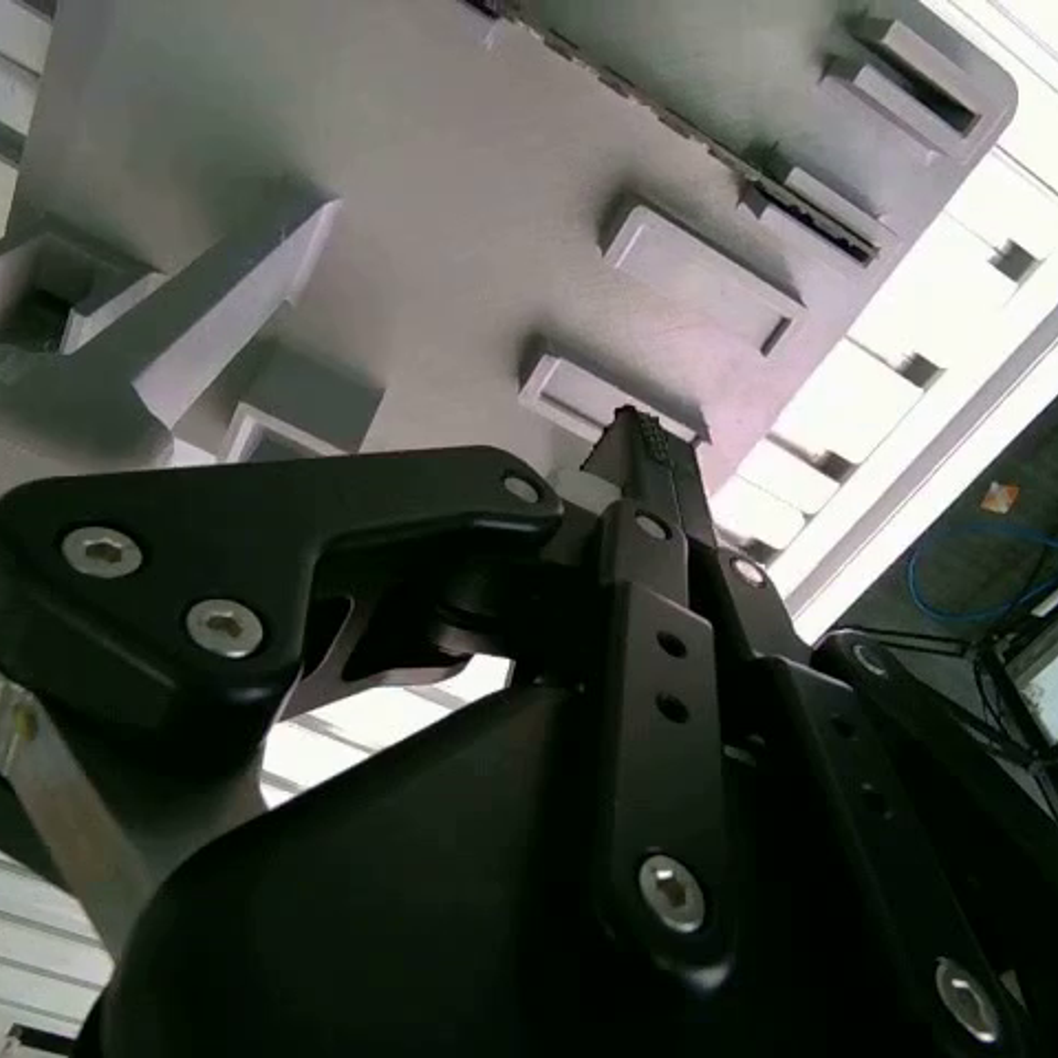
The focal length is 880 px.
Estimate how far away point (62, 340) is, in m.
0.217
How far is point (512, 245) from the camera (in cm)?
24.0
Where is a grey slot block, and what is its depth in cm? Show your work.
Position in the image: (651, 247)
Opposite edges: (617, 227), (783, 331)
Span in the image = sqrt((783 - 617)^2 + (331 - 227)^2) = 196 px
Real span: about 5.5 cm
Distance from the camera = focal length * real span / span in the image = 880 * 5.5 / 196 = 24.7 cm
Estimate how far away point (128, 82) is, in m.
0.219
